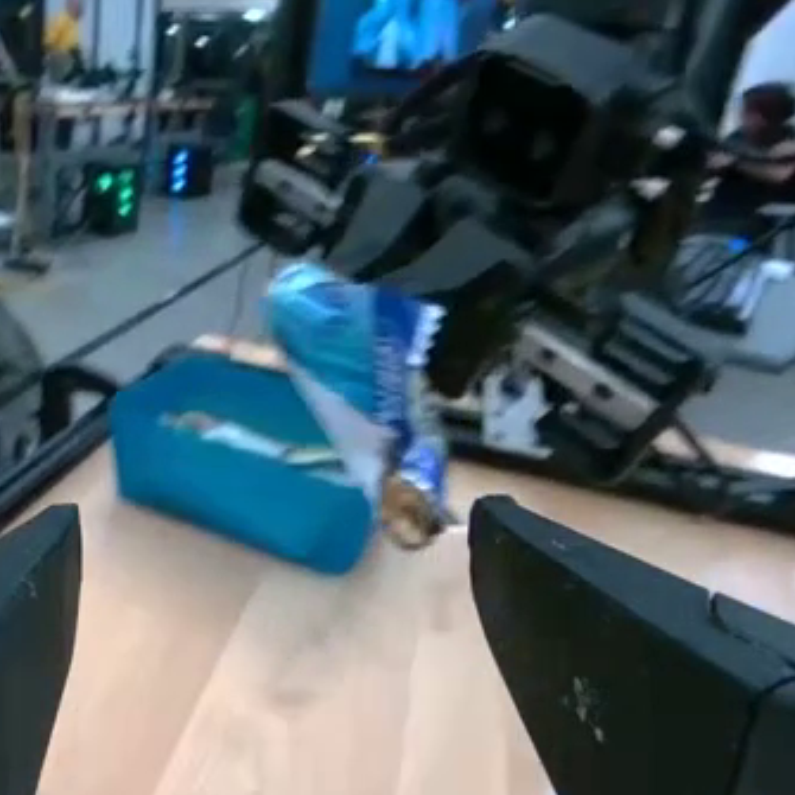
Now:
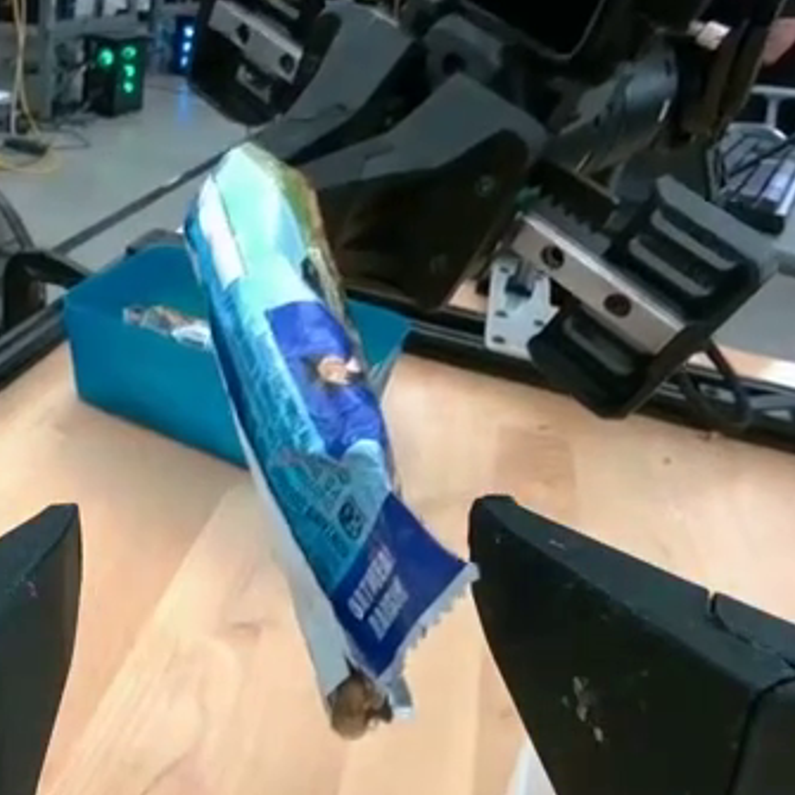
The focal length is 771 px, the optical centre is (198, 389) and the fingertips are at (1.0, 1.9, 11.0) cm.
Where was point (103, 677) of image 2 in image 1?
[166, 745]
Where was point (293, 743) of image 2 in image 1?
out of view
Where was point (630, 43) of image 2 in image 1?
[593, 193]
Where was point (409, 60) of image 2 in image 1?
[424, 209]
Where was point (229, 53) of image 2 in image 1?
[269, 201]
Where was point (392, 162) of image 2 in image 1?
[418, 286]
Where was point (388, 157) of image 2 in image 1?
[414, 283]
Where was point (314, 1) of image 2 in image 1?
[342, 163]
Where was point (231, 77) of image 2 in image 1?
[269, 219]
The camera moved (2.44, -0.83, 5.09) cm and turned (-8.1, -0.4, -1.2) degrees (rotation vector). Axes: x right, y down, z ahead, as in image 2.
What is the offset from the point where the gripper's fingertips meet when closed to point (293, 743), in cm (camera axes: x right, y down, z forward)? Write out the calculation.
Match in image 1: out of view, so can't triangulate
Depth ≈ 29.1 cm
Right of the camera = (x - centre x) × depth / focal length = (293 - 198) × 29.1 / 771 = 3.6 cm
Down from the camera = (y - centre y) × depth / focal length = (743 - 389) × 29.1 / 771 = 13.4 cm
Offset = (right, down, depth) - fingertips = (3.6, 13.4, 29.1) - (1.0, 1.9, 11.0) = (2.6, 11.5, 18.1) cm
Between the fingers? no
